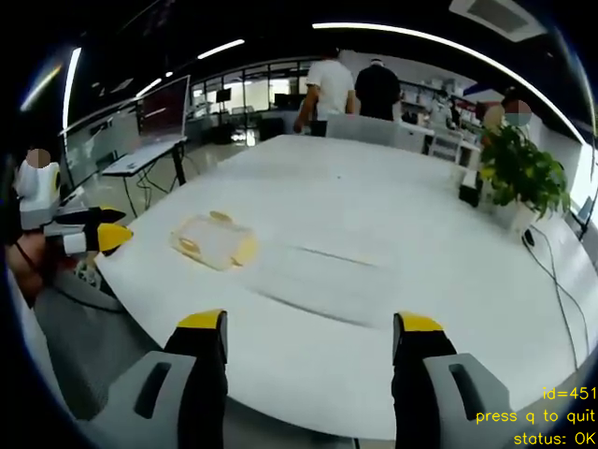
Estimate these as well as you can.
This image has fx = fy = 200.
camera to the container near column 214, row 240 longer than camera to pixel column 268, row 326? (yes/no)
Yes

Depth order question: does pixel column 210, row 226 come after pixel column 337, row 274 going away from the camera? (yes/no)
Yes

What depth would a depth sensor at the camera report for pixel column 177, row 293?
Roughly 25.3 centimetres

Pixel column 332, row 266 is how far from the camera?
Roughly 30.9 centimetres

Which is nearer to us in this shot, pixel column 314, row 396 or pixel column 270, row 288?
Pixel column 314, row 396

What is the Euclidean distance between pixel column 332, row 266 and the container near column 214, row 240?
Roughly 22.6 centimetres

